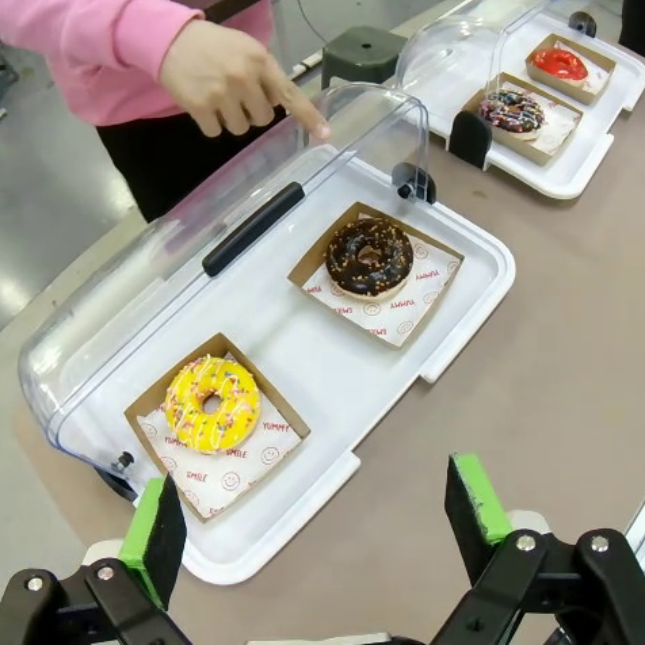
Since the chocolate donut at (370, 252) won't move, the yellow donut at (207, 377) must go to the right in the image to meet it.
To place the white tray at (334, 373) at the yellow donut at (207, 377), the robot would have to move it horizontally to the left in the image.
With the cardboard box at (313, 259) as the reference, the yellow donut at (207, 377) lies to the left in the picture.
